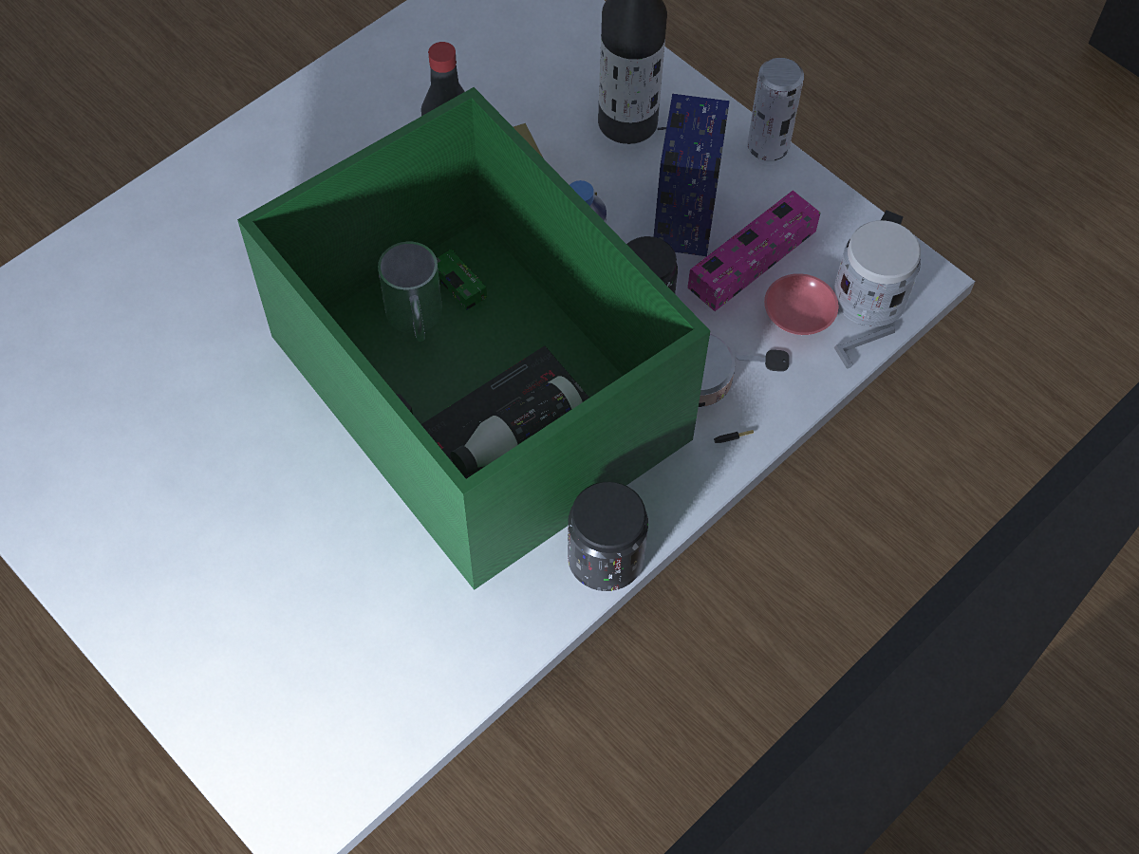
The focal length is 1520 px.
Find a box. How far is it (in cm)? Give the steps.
Pixel: (753, 250)
Edges: (739, 231), (768, 269)
Apparent span = sqrt((768 - 739)**2 + (269 - 231)**2) = 48 px
True span ~ 5.6 cm
Depth = focal length * true span / apparent span = 1520 * 5.6 / 48 = 177.3 cm
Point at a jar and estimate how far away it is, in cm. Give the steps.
Pixel: (606, 536)
Edges: (568, 536), (646, 536)
Apparent span = 646 - 568 = 78 px
True span ~ 7.9 cm
Depth = focal length * true span / apparent span = 1520 * 7.9 / 78 = 153.9 cm
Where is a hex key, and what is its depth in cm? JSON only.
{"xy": [859, 343], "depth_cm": 174.8}
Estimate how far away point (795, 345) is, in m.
1.754
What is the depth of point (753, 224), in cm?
179.2
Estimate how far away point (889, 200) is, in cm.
295.0
